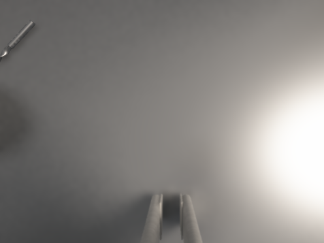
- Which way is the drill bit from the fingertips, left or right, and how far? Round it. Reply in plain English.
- About 0.12 meters left.
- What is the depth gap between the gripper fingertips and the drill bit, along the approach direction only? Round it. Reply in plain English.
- Estimated 0.04 meters.
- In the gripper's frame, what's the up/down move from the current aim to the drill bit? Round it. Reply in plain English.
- You need 0.12 meters up.
